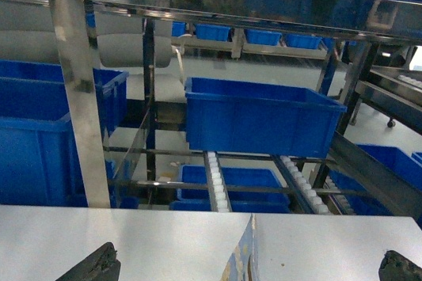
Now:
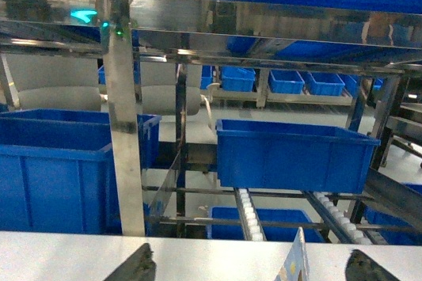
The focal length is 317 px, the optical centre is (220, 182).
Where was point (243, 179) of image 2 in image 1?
[212, 142]
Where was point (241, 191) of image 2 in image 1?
[209, 154]
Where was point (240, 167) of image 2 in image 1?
[209, 131]
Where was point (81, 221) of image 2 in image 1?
[44, 190]
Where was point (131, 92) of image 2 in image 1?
[87, 66]
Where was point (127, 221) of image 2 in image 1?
[91, 193]
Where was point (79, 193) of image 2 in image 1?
[41, 164]
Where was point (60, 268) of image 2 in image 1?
[25, 242]
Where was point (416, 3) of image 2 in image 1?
out of view
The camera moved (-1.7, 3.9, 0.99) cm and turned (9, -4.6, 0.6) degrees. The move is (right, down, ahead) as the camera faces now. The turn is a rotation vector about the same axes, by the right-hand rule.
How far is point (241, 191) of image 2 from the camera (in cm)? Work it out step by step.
Same point in image 1: (209, 154)
Lens distortion: small
Without the rotation = (209, 154) rotated by (-9, 4.6, -0.6) degrees = (234, 204)
Disparity in y = 204 - 191 = 13 px
Pixels from centre = 204 - 182 = 22 px
Depth = (focal length * move down - pixels from centre * move ahead) / disparity = (317 * 3.9 - 22 * 0.99) / 13 = (1236.3 - 21.78) / 13 = 1214.52 / 13 = 93.4 cm
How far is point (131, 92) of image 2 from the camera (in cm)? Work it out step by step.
Same point in image 1: (87, 66)
Lens distortion: small
Without the rotation = (87, 66) rotated by (-9, 4.6, -0.6) degrees = (120, 123)
Disparity in y = 123 - 92 = 31 px
Pixels from centre = 123 - 182 = -59 px
Depth = (focal length * move down - pixels from centre * move ahead) / disparity = (317 * 3.9 - (-59) * 0.99) / 31 = (1236.3 - (-58.41)) / 31 = 1294.71 / 31 = 41.8 cm
